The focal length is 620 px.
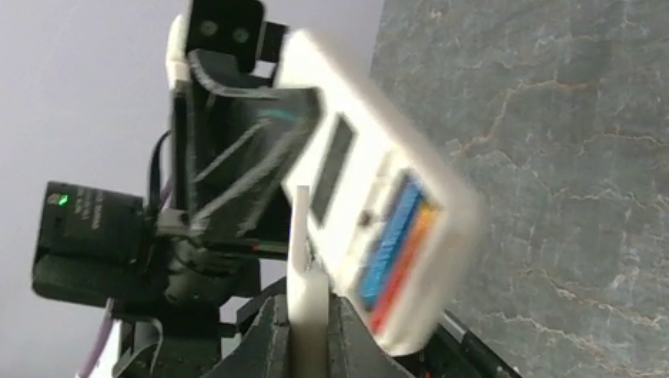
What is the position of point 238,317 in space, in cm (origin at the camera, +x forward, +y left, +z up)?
(45.3, 7.1, -9.6)

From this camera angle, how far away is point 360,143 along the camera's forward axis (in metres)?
0.186

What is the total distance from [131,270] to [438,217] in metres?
0.233

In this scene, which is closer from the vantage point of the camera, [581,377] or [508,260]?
[581,377]

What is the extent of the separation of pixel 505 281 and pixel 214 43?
243mm

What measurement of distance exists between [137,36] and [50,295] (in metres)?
0.406

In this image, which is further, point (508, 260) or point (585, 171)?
point (508, 260)

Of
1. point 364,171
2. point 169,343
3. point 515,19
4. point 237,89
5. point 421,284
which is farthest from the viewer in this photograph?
point 515,19

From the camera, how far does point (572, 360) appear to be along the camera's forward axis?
0.349 m

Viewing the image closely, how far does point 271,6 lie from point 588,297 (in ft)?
1.612

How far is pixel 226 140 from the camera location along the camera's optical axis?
0.276 m

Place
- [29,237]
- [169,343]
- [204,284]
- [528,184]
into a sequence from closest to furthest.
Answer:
[204,284] → [169,343] → [528,184] → [29,237]

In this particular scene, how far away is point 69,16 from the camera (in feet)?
2.117

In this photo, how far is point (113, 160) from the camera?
0.691 m

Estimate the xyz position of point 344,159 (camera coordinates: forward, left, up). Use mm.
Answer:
(193, -3, 9)

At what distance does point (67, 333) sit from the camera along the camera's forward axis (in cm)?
72.0

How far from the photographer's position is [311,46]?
22.6 cm

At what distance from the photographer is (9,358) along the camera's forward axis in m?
0.708

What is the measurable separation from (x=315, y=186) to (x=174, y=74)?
147mm

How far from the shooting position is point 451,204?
151mm

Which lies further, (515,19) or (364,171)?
(515,19)

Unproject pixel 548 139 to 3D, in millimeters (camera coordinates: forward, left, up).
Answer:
(398, -135, 31)

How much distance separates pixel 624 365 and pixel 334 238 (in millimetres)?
208
